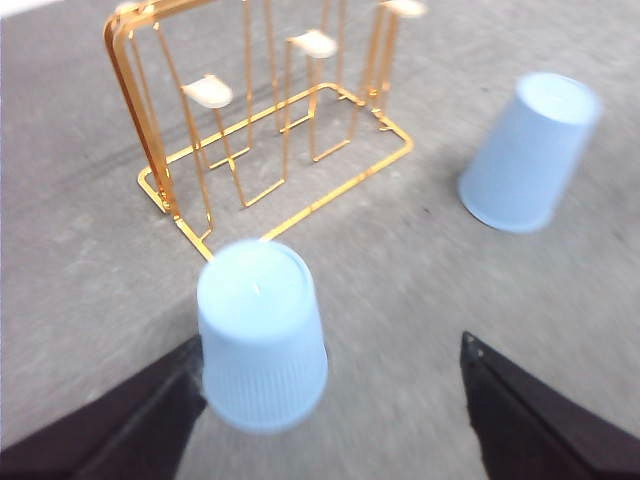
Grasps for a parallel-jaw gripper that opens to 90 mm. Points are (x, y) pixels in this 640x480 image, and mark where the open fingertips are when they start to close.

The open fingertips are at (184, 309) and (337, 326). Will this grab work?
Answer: Yes

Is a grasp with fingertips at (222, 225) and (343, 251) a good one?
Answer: No

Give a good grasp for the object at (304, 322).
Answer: [[186, 342], [334, 314]]

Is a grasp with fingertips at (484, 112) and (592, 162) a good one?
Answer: Yes

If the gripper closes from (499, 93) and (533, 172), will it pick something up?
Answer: Yes

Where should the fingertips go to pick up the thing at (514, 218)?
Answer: [[485, 115], [592, 159]]

